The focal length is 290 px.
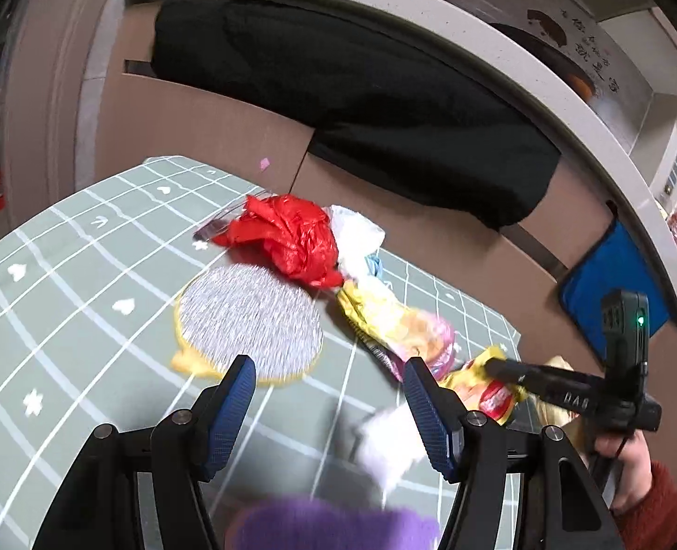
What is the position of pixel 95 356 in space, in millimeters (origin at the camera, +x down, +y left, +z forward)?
(47, 143, 118)

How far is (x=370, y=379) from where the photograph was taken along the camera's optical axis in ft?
0.685

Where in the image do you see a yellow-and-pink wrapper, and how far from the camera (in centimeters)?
(397,327), 22.8 centimeters

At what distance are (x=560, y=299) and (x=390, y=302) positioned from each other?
34.4 cm

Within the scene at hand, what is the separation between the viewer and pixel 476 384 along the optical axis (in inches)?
8.04

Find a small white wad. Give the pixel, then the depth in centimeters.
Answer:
[390,441], 17.2 centimeters

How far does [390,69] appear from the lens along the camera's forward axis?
270 mm

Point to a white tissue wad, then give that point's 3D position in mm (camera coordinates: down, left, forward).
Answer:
(357, 240), at (-35, -20, 289)

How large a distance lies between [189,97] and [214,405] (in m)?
0.461

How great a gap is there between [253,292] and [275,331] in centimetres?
3.5

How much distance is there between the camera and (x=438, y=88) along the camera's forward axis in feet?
0.892

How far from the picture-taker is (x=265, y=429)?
144mm

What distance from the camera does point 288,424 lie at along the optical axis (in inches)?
6.02

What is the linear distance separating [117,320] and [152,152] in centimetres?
40.9

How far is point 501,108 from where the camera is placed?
0.884 ft

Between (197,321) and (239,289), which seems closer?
(197,321)

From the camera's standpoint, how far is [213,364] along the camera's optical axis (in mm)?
156

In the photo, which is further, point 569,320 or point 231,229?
point 569,320

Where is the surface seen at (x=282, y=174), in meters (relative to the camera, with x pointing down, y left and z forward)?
(-0.144, 0.079, 0.387)

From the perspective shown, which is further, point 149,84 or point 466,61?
point 149,84

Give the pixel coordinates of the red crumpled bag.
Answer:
(290, 240)
